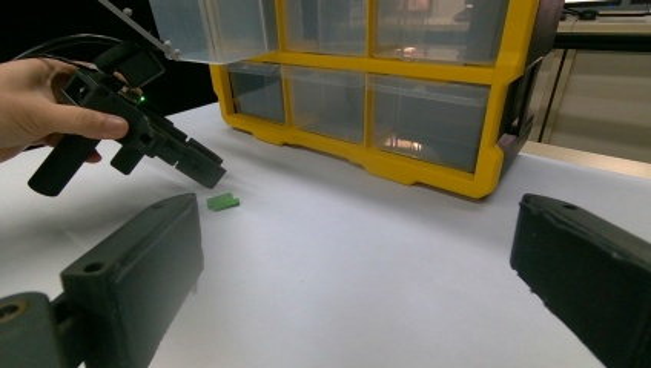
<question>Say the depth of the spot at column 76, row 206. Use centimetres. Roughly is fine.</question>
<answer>Around 33 cm.</answer>
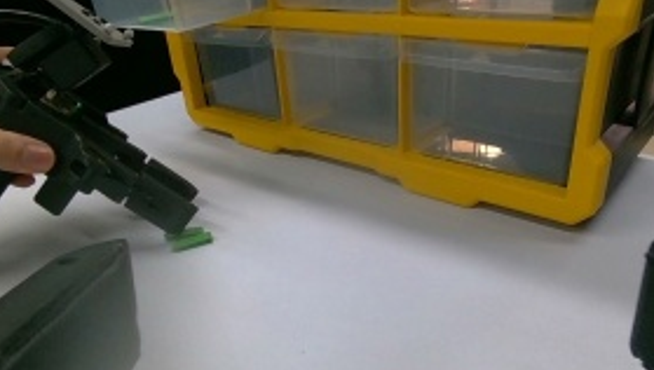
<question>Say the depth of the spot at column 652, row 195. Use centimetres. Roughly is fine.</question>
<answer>Around 33 cm.</answer>
